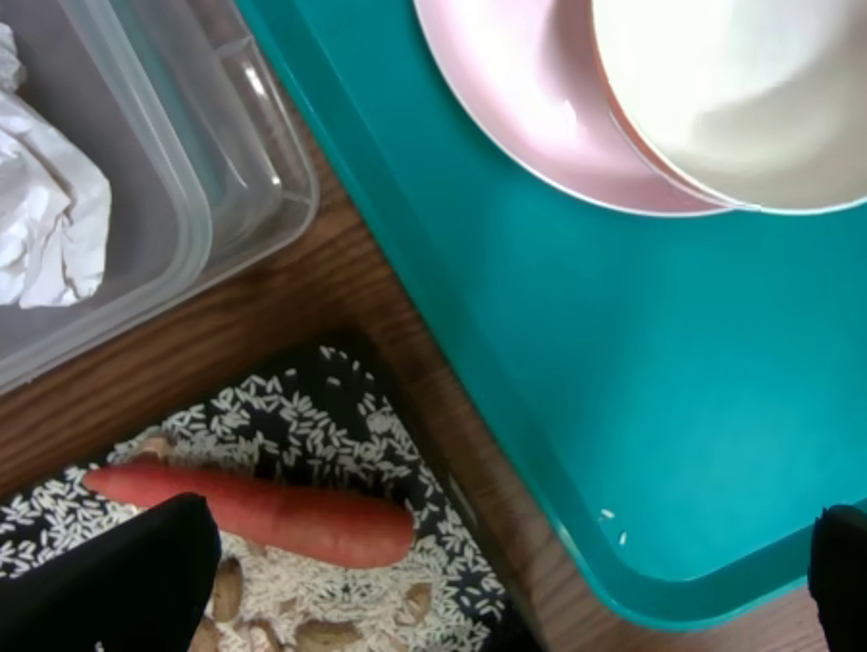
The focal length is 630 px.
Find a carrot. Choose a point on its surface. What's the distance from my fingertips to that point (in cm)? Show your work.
Where the fingertips would meet: pixel (510, 527), depth ≈ 9.5 cm
Carrot: pixel (255, 510), depth ≈ 24.5 cm
Ahead = object depth - fingertip depth = 24.5 - 9.5 = 15.0 cm
Right of the fingertips ≈ -10.2 cm
Down from the fingertips ≈ 4.6 cm
Straight-line distance = sqrt(ahead^2 + right^2 + down^2) = sqrt(15.0^2 + (-10.2)^2 + 4.6^2) = 18.7 cm
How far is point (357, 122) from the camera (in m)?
0.23
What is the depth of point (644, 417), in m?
0.27
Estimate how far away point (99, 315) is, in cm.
24.1
